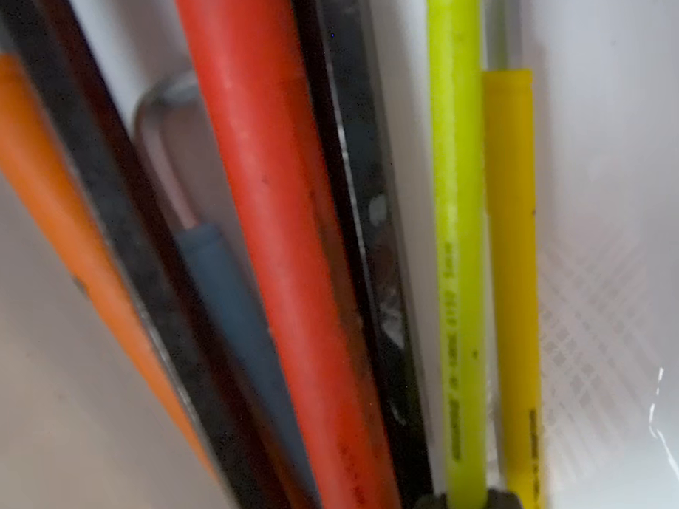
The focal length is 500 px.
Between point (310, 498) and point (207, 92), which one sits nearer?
point (207, 92)

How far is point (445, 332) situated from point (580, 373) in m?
0.05

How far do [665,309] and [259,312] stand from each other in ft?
0.27

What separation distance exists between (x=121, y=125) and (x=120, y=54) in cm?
1.2

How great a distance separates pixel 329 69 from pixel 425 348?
0.05m

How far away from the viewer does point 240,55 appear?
7.0 centimetres

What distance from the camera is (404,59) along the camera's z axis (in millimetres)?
84

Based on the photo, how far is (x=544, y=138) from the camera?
8.5 cm

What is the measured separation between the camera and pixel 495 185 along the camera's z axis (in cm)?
8.3

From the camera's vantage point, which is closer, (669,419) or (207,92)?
(207,92)

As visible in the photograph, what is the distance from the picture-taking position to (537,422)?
96 millimetres

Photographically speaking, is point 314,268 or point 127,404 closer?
point 314,268

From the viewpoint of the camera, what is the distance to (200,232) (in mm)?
89

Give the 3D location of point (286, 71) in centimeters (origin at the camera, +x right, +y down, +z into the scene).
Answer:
(-0.6, -2.4, 7.2)

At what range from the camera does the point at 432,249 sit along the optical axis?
0.307 ft

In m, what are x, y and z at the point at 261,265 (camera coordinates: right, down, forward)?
(-0.011, 0.002, 0.079)

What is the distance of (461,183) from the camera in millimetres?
68

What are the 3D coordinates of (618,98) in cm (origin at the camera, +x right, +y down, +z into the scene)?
(5.1, -2.7, 8.1)

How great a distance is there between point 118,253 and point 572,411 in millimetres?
92

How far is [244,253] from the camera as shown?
0.301 ft
